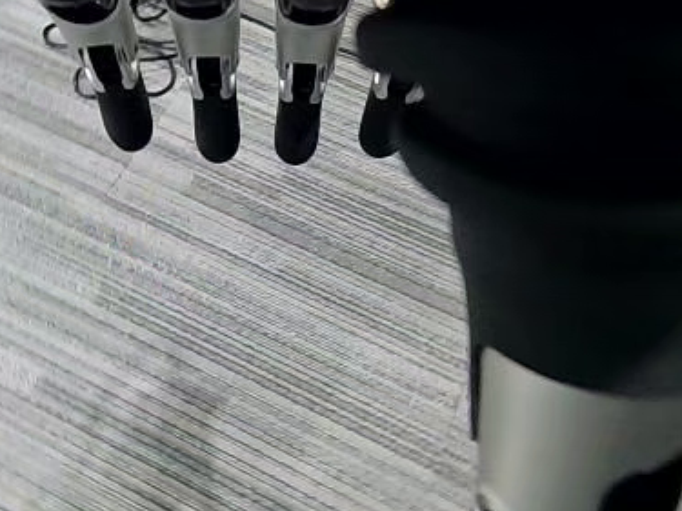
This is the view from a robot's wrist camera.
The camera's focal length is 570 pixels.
Which has the larger depth value, the spot at pixel (59,419) or the spot at pixel (575,504)? The spot at pixel (59,419).
